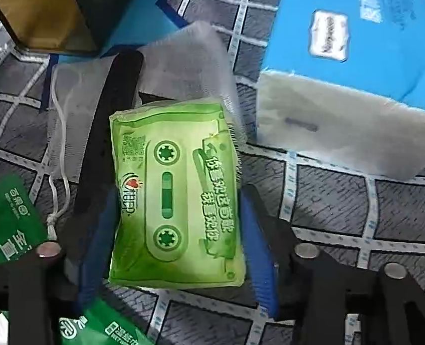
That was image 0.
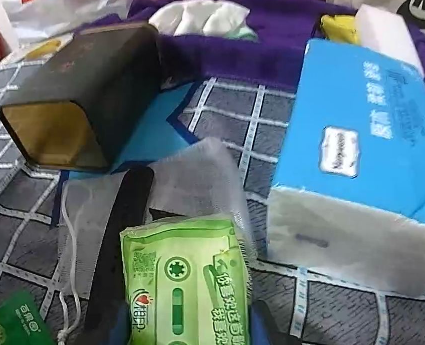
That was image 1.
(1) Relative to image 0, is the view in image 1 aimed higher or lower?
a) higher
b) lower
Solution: a) higher
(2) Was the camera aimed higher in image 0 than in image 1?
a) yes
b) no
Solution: b) no
